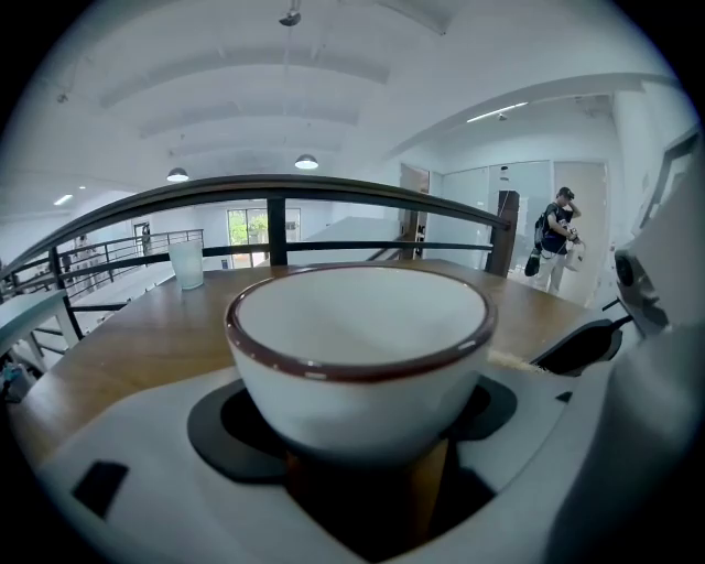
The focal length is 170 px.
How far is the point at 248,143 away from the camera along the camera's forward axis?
10.493 feet

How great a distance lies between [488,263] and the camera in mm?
1158

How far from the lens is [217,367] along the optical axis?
0.382 ft

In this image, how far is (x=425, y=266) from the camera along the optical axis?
57.9 centimetres

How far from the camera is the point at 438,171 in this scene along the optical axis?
350.9cm

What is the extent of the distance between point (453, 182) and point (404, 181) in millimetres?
1296

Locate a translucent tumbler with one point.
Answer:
(186, 263)

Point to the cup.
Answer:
[358,342]

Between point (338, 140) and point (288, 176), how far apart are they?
15.621 feet

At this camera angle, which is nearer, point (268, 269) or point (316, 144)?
point (268, 269)

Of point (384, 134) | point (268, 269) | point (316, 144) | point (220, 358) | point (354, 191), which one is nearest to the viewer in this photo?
point (220, 358)

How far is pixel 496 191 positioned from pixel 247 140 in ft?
19.580

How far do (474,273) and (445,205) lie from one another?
1.427 feet

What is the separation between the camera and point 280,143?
3.522m

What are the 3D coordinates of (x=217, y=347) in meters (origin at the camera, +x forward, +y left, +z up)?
(0.141, 0.147, -0.073)

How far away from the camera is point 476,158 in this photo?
2.671m

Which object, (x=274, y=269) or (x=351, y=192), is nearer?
(x=274, y=269)

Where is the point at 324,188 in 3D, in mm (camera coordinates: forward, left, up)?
(529, 107, 314)

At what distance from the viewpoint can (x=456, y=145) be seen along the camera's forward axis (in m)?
2.880
